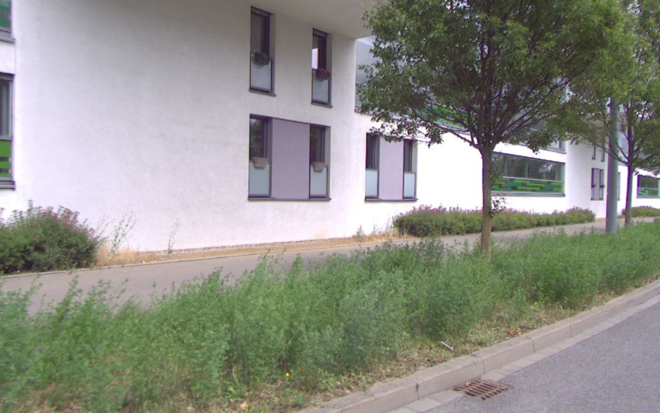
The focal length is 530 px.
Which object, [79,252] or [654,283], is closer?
[79,252]

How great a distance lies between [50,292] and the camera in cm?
717

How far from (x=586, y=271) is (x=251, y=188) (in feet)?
29.5

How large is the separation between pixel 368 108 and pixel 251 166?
575 cm

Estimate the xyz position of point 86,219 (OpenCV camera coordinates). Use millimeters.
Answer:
(-5105, 272, 10502)

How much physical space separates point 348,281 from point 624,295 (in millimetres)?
3994

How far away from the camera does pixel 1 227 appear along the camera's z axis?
916cm

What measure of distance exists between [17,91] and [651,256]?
475 inches

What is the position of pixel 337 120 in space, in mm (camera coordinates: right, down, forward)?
(190, -2672, 17023)

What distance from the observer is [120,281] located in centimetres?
823

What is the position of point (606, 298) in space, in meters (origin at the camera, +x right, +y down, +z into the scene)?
(3.76, 1.22, 7.80)

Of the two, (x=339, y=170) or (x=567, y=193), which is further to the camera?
(x=567, y=193)

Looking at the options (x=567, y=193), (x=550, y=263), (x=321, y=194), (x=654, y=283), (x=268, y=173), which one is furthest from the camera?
(x=567, y=193)

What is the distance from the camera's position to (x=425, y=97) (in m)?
10.00

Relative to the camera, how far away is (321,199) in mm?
16496

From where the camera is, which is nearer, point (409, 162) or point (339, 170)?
point (339, 170)

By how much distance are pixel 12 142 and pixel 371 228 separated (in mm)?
12122

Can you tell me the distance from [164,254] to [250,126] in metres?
6.16

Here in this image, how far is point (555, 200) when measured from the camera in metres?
34.0

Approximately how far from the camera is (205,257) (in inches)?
435

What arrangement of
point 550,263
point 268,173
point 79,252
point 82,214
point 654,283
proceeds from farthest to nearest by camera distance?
1. point 268,173
2. point 82,214
3. point 654,283
4. point 79,252
5. point 550,263

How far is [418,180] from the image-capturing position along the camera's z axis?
21.2 m

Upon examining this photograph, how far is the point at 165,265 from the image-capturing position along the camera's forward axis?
394 inches
